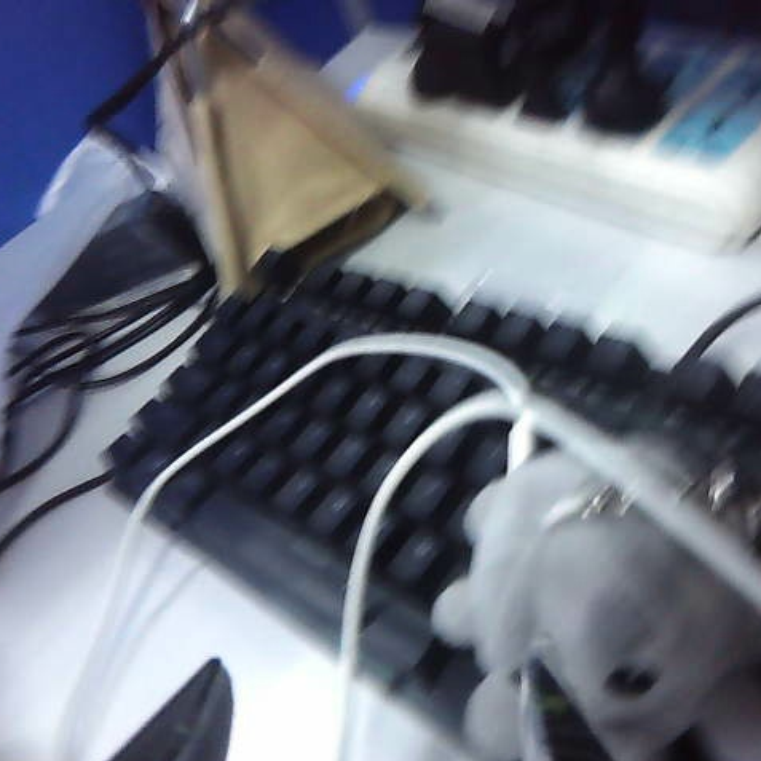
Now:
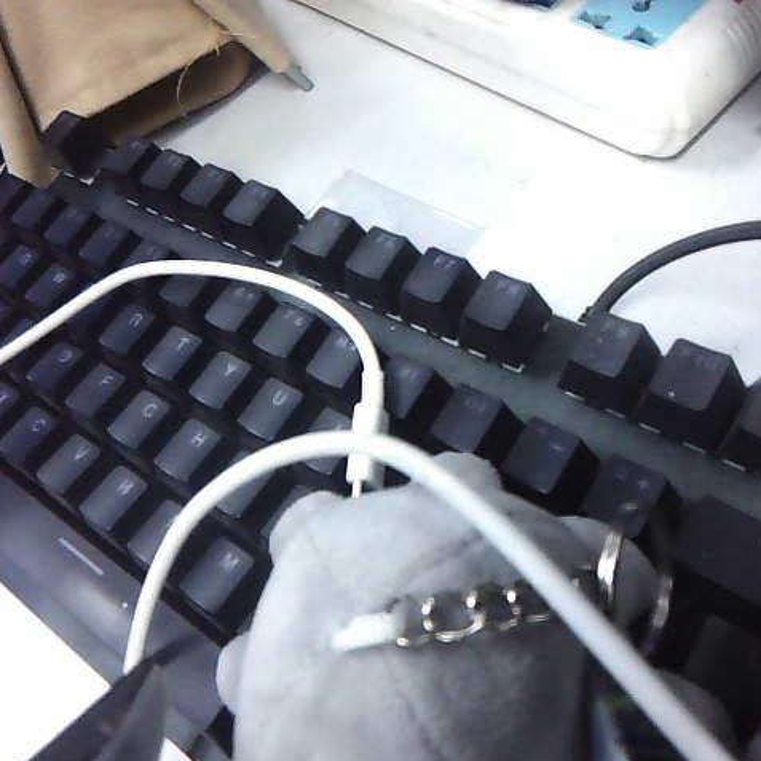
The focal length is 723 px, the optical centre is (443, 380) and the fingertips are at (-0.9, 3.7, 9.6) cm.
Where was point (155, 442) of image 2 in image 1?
[360, 471]
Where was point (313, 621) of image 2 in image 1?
[525, 516]
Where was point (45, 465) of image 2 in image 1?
[276, 494]
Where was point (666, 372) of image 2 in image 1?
[741, 398]
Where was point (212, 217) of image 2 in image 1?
[388, 316]
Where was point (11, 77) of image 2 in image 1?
[231, 226]
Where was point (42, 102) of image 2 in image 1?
[252, 243]
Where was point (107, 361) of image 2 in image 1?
[318, 419]
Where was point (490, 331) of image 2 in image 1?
[606, 376]
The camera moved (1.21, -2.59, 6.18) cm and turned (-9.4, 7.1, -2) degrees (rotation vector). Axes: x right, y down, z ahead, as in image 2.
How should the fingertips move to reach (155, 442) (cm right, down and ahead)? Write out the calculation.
Same point in image 1: (360, 471)
Lens distortion: small
With the camera's turn undone = (360, 471) rotated by (9.4, -7.1, 2) degrees = (267, 348)
Disparity in x = 267 - 155 = 112 px
Pixels from centre = 267 - 443 = -176 px
Depth = (focal length * move right - pixels from centre * move ahead) / disparity = (723 * 1.21 - (-176) * 6.18) / 112 = (874.83 - (-1087.68)) / 112 = 1962.51 / 112 = 17.5 cm
Right of the camera = (x - centre x) * depth / focal length = (155 - 443) * 17.5 / 723 = -7.0 cm
Down from the camera = (y - centre y) * depth / focal length = (442 - 380) * 17.5 / 723 = 1.5 cm
Offset = (right, down, depth) - fingertips = (-7.0, 1.5, 17.5) - (-0.9, 3.7, 9.6) = (-6.1, -2.2, 7.9) cm
Would closing now pinch that exact spot? no
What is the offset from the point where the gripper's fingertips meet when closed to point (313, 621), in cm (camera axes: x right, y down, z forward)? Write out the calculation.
Same point in image 1: (525, 516)
Lens distortion: small
With the camera's turn undone = (525, 516) rotated by (9.4, -7.1, 2) degrees = (432, 396)
Disparity in y = 396 - 621 = -225 px
Pixels from centre = 396 - 380 = 16 px
Depth = (focal length * move down - pixels from centre * move ahead) / disparity = (723 * (-2.59) - 16 * 6.18) / (-225) = (-1872.57 - 98.88) / (-225) = -1971.45 / (-225) = 8.8 cm
Right of the camera = (x - centre x) * depth / focal length = (313 - 443) * 8.8 / 723 = -1.6 cm
Down from the camera = (y - centre y) * depth / focal length = (621 - 380) * 8.8 / 723 = 2.9 cm
Offset = (right, down, depth) - fingertips = (-1.6, 2.9, 8.8) - (-0.9, 3.7, 9.6) = (-0.7, -0.8, -0.8) cm
Would closing now pinch that exact spot? maybe
